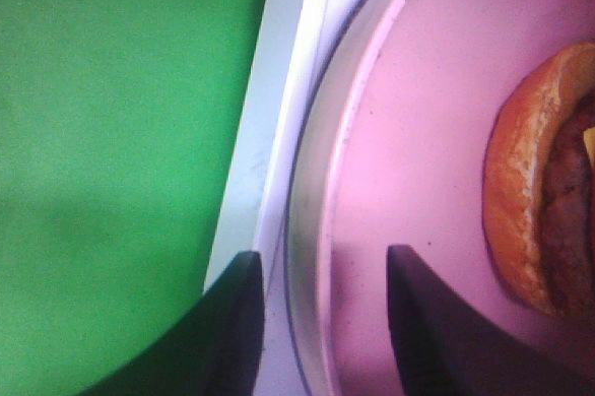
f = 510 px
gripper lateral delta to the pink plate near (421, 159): right: 3.9 cm
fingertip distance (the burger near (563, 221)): 11.0 cm
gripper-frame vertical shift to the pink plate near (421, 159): up: 0.2 cm
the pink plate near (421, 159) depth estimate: 18.9 cm
